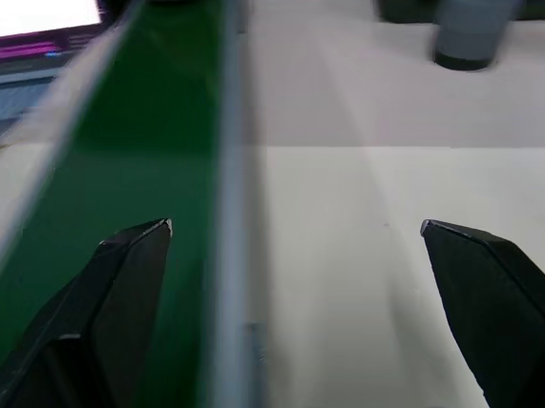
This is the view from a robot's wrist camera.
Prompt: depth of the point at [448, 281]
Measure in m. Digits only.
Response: 0.093

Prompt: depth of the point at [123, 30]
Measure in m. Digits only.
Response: 0.284

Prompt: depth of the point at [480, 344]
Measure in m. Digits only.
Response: 0.078

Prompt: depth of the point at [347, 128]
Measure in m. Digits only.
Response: 0.290

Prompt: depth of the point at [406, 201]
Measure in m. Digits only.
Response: 0.226

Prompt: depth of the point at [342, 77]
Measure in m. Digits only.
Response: 0.352

